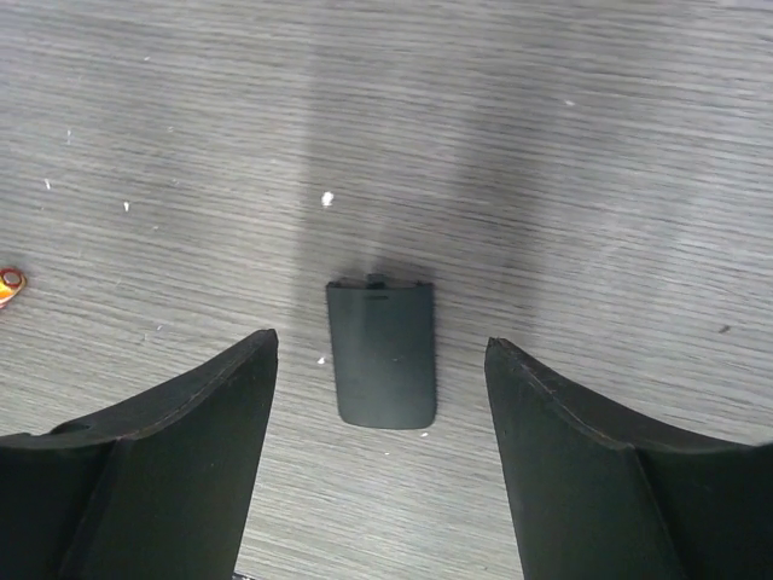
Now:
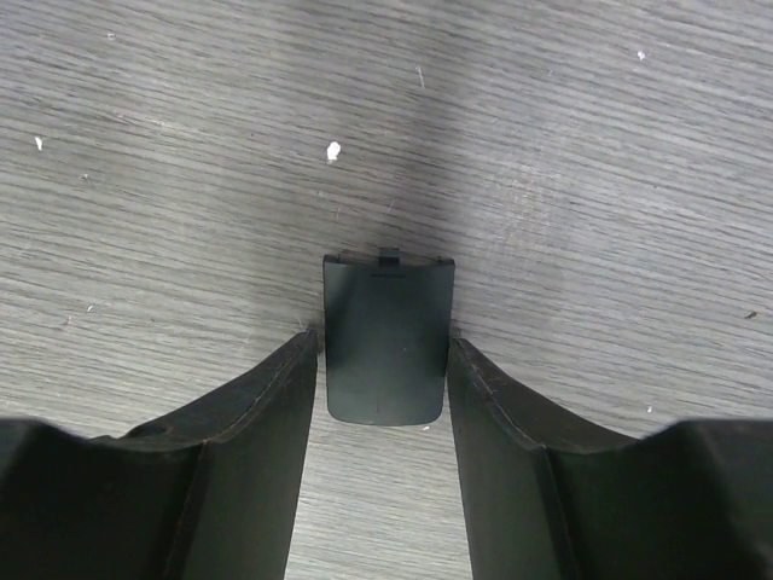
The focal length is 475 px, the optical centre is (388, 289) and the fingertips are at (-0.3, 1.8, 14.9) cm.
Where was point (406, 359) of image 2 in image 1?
[397, 369]
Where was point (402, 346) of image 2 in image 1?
[393, 357]
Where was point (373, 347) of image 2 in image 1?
[369, 358]
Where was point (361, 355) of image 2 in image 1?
[360, 365]
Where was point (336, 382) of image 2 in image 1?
[342, 389]
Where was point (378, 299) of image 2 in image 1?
[368, 316]
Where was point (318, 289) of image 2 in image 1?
[324, 310]
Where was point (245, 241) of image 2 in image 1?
[267, 272]
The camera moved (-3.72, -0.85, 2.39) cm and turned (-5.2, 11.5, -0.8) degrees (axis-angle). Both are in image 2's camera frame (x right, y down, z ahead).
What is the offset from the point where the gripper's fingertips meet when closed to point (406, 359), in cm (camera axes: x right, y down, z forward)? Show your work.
Same point in image 1: (397, 369)
Lens distortion: small
Corrected for the turn = (397, 369) rotated by (5.2, -11.5, 0.8) degrees = (300, 325)
Shift in x = 300 - 406 = -106 px
Pixels from centre = 300 - 388 = -88 px
Depth = (focal length * move right - pixels from centre * move ahead) / shift = (475 * (-3.72) - (-88) * 2.39) / (-106) = (-1767 - (-210.32)) / (-106) = -1556.68 / (-106) = 14.7 cm
Right of the camera = (x - centre x) * depth / focal length = (406 - 388) * 14.7 / 475 = 0.6 cm
Down from the camera = (y - centre y) * depth / focal length = (359 - 289) * 14.7 / 475 = 2.2 cm
Offset = (right, down, depth) - fingertips = (0.6, 2.2, 14.7) - (-0.3, 1.8, 14.9) = (0.9, 0.4, -0.2) cm
Between the fingers? yes
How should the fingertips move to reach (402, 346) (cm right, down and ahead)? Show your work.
Same point in image 1: (393, 357)
Lens distortion: small
Corrected for the turn = (393, 357) rotated by (5.2, -11.5, 0.8) degrees = (296, 314)
Shift in x = 296 - 402 = -106 px
Pixels from centre = 296 - 388 = -92 px
Depth = (focal length * move right - pixels from centre * move ahead) / shift = (475 * (-3.72) - (-92) * 2.39) / (-106) = (-1767 - (-219.88)) / (-106) = -1547.12 / (-106) = 14.6 cm
Right of the camera = (x - centre x) * depth / focal length = (402 - 388) * 14.6 / 475 = 0.4 cm
Down from the camera = (y - centre y) * depth / focal length = (346 - 289) * 14.6 / 475 = 1.8 cm
Offset = (right, down, depth) - fingertips = (0.4, 1.8, 14.6) - (-0.3, 1.8, 14.9) = (0.7, 0.0, -0.3) cm
Between the fingers? yes
